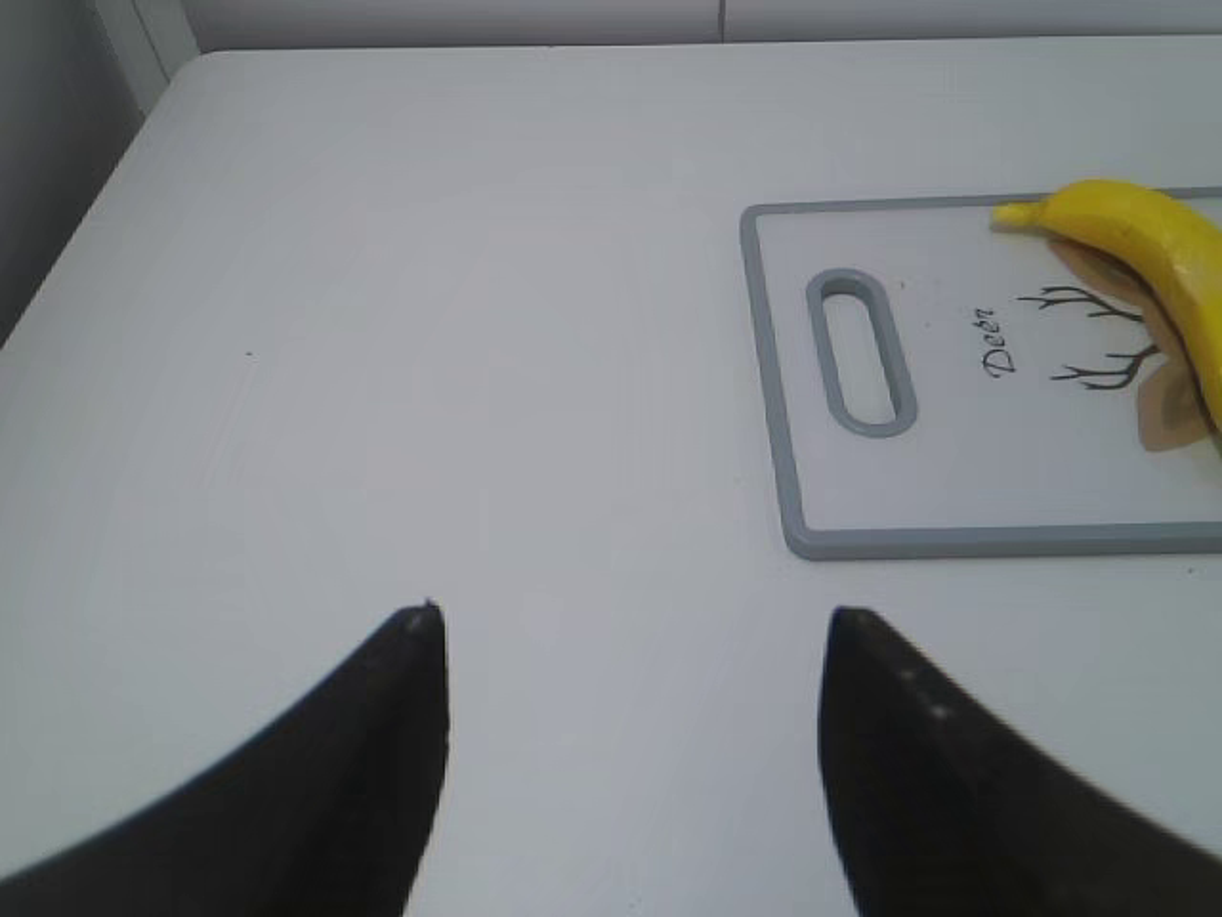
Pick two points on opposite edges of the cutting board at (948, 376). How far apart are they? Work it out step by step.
Real size ≈ 18.9 cm
Opposite edges: (762, 381), (1176, 371)
Apparent size = sqrt((1176 - 762)^2 + (381 - 371)^2) = 414 px
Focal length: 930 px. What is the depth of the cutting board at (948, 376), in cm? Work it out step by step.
Depth = focal length * real size / apparent size = 930 * 18.9 / 414 = 42.5 cm
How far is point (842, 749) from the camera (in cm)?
11.7
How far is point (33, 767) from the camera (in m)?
0.345
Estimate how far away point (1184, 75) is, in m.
0.599
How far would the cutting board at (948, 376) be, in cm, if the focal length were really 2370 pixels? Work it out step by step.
Depth = focal length * real size / apparent size = 2370 * 18.9 / 414 = 108.2 cm
